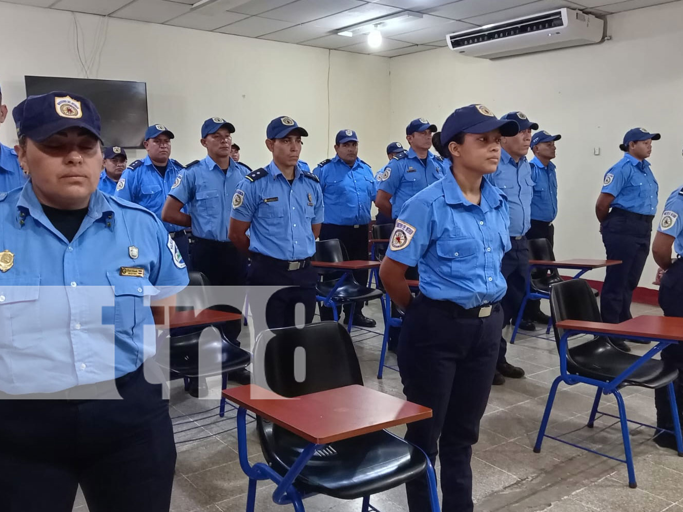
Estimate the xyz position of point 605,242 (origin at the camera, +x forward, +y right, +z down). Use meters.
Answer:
(5.49, 2.41, -0.12)

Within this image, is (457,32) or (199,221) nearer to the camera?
(199,221)

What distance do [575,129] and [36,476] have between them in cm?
733

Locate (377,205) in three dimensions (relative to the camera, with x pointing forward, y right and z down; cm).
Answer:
(592, 35, -49)

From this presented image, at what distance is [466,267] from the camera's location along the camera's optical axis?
2.26m

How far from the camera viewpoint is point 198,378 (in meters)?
3.97

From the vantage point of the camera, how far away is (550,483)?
2.91 meters

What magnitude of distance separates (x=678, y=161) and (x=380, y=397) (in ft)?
19.4

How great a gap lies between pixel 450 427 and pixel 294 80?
704cm

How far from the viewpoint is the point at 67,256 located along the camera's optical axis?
1.37m

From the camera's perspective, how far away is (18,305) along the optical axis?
4.29 ft

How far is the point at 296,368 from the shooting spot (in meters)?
2.38

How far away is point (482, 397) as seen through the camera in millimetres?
2342

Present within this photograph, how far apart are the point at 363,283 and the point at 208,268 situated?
173cm

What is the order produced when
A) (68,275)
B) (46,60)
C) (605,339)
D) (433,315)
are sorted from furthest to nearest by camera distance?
(46,60) → (605,339) → (433,315) → (68,275)

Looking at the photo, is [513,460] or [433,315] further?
[513,460]

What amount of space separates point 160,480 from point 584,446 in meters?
2.63

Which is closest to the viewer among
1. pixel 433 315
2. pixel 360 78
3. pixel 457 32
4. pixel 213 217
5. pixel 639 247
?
pixel 433 315

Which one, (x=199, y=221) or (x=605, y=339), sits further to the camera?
(x=199, y=221)

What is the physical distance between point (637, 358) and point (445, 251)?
1762mm

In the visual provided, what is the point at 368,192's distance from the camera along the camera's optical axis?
6479 mm

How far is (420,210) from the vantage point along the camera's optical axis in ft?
7.51

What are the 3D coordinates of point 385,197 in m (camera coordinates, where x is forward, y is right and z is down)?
(5.77, 0.42, -0.56)
